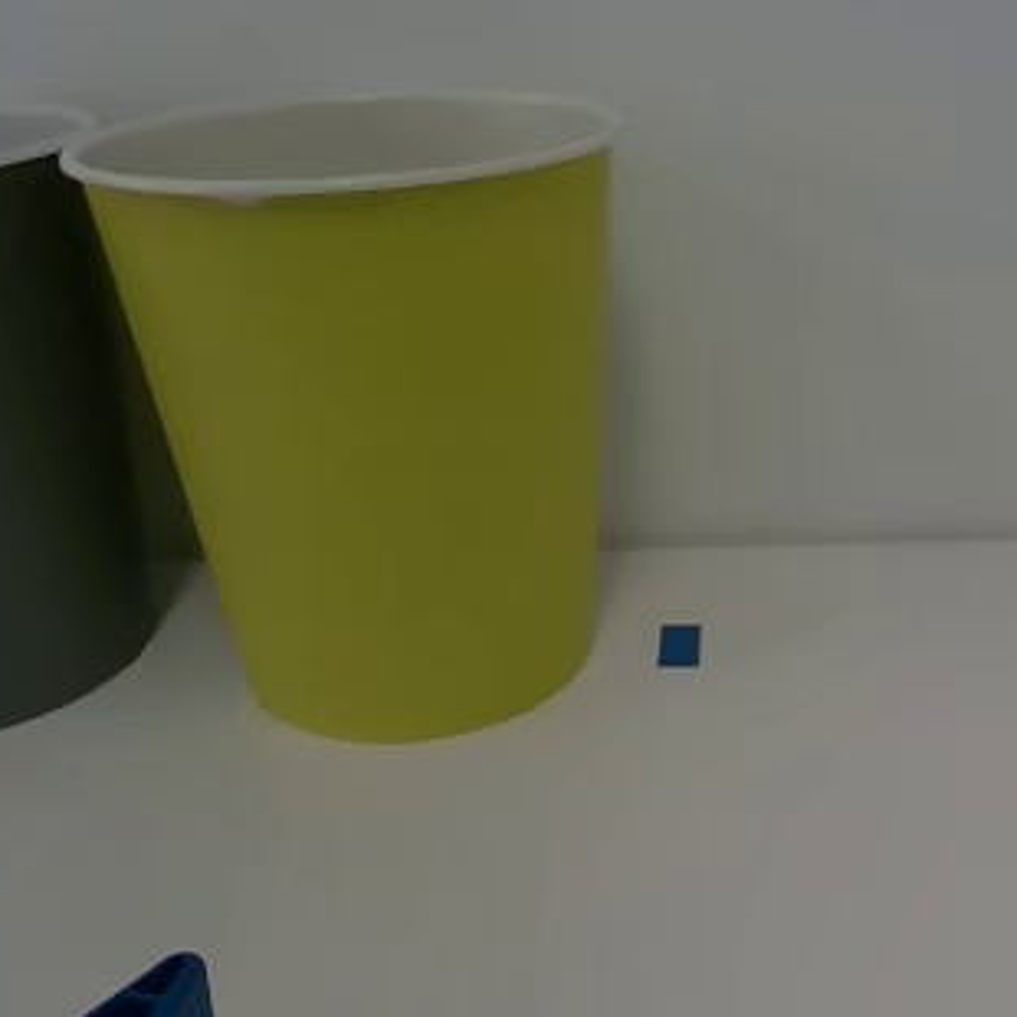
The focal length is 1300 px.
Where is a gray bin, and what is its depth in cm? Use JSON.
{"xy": [21, 526], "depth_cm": 53.0}
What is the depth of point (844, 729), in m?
0.519
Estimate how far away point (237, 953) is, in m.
0.429
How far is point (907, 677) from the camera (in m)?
0.553
